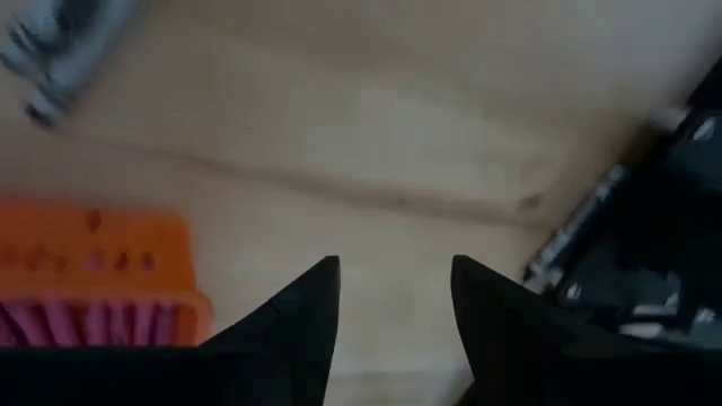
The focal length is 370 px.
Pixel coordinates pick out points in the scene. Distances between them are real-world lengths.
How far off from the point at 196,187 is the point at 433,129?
100 mm

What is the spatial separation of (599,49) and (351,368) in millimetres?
220

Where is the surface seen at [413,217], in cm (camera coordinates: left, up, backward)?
(-2.4, -0.6, -18.0)

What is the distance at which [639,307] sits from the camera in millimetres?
228

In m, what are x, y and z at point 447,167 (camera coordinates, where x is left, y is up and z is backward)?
(-0.038, 0.017, -0.169)

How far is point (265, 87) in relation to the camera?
0.429 feet

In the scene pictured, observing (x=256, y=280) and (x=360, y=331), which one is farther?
(x=360, y=331)

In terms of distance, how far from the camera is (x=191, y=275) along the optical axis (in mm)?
135

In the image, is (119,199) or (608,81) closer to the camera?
(119,199)

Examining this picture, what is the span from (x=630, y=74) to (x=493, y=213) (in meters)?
0.088

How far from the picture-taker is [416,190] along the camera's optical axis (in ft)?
0.564

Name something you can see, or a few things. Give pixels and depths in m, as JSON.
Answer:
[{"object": "magenta tray", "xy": [96, 325], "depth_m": 0.142}]

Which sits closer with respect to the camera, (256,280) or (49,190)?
(49,190)

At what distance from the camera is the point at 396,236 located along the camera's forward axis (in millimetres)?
185

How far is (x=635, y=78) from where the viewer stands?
168 mm

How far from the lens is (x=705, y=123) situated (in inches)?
6.79

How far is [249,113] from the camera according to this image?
0.441 feet

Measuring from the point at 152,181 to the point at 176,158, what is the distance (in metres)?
0.013
